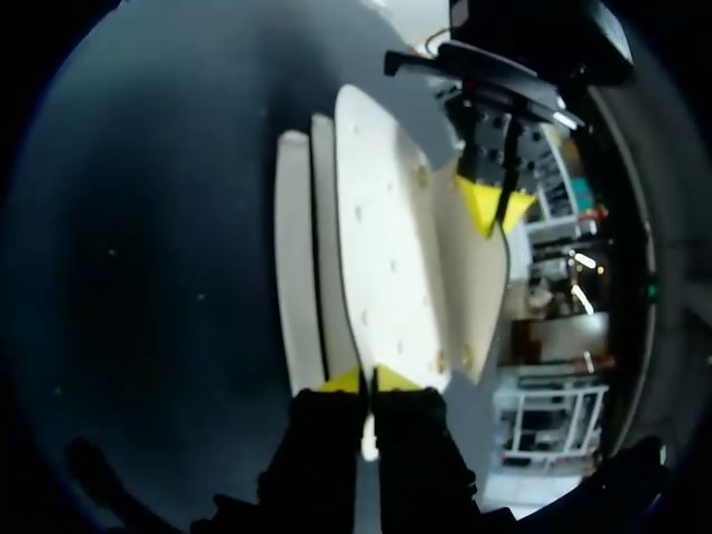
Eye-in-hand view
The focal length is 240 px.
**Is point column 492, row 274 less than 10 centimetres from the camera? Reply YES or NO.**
NO

